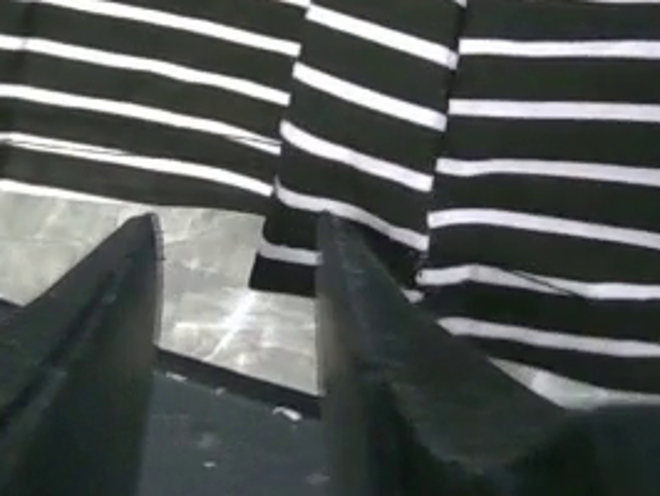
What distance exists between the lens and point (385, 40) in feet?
0.562

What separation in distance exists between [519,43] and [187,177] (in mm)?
75

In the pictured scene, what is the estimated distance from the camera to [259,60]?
19.2 centimetres

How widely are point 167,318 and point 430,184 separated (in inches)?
2.83

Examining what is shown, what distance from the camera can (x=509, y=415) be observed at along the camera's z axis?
0.257ft

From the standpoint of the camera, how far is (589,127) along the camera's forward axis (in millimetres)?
176

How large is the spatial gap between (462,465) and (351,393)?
5.0cm

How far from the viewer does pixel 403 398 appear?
0.273 feet

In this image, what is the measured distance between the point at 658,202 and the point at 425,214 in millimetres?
42

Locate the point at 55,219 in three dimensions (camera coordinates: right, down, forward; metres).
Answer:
(-0.060, -0.006, 0.212)

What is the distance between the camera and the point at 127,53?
0.633 feet

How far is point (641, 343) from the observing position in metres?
0.190

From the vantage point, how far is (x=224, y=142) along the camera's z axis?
0.200 m

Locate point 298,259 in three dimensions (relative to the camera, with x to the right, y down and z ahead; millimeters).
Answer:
(-6, 2, 195)

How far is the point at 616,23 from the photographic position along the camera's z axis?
17.0 centimetres

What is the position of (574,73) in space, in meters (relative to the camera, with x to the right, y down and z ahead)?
(0.043, -0.031, 0.173)

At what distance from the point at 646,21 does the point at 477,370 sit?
102 mm

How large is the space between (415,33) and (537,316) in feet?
0.191
